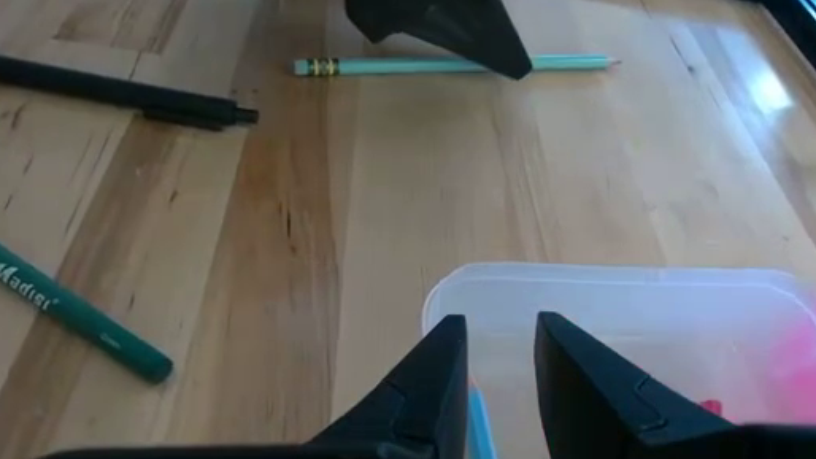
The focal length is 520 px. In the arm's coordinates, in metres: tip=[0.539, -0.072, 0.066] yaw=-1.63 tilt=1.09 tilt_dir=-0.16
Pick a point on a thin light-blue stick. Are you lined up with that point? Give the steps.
Thin light-blue stick: pixel (484, 455)
Spot straight below the gripper: (445, 441)
Error right in the picture ≈ 0.010 m
Error up in the picture ≈ -0.005 m
Picture right, in the arm's axes = (cos(yaw), sin(yaw)) = (cos(-1.63), sin(-1.63)) = (-0.059, -0.998)
Picture up, in the arm's axes = (-sin(yaw), cos(yaw)) = (0.998, -0.059)
Move = error right * picture right + error up * picture up = 0.010 * (-0.059, -0.998) + (-0.005) * (0.998, -0.059) = (-0.006, -0.010) m
New position = tip + move = (0.539, -0.072) + (-0.006, -0.010) = (0.533, -0.082) m
Distance to move = sqrt((-0.006)^2 + (-0.010)^2) = 0.012 m
Lined up (within 0.02 m)? 0.012 < 0.02, so yes
